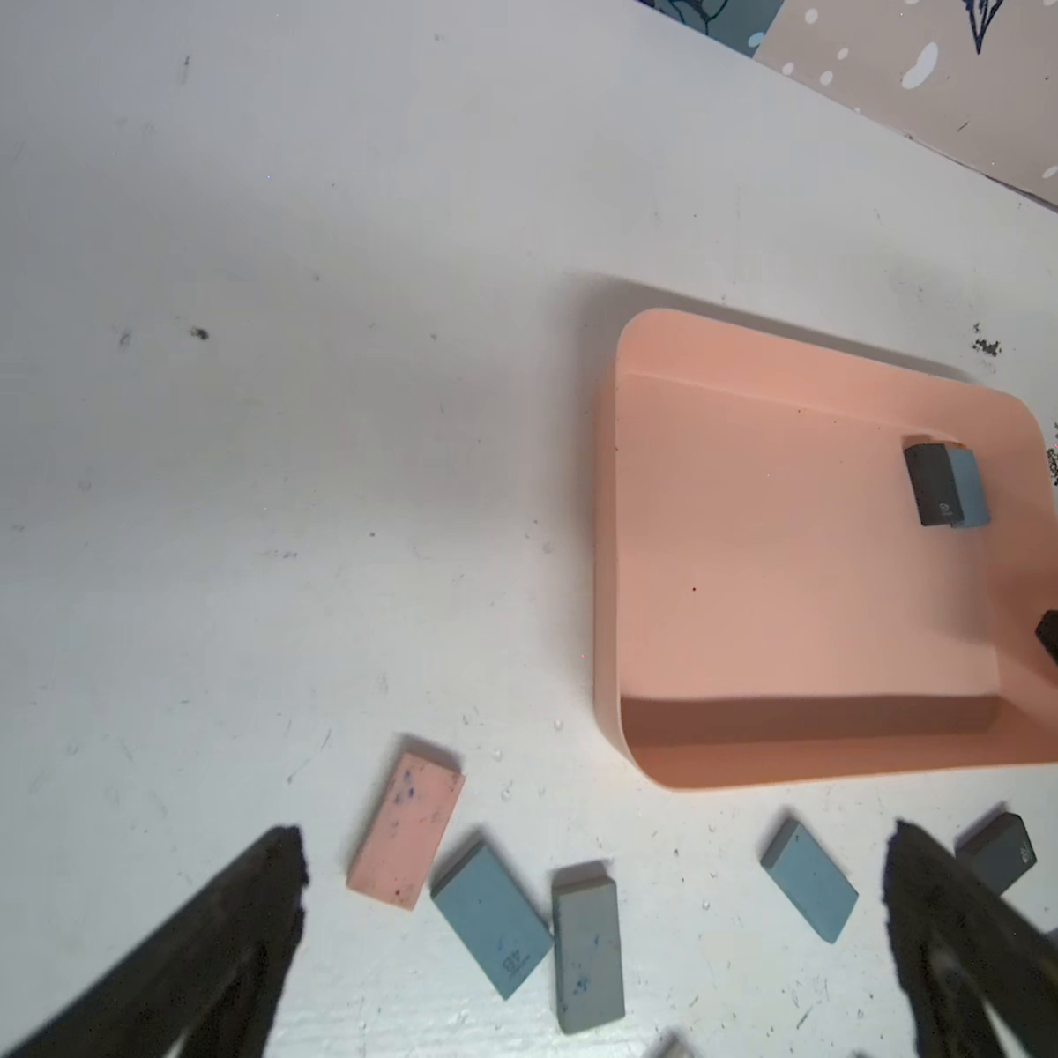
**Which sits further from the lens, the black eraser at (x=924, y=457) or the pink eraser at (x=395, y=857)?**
It would be the black eraser.

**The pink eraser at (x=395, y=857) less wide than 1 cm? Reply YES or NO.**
NO

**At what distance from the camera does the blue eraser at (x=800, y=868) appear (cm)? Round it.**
Roughly 27 cm from the viewpoint.

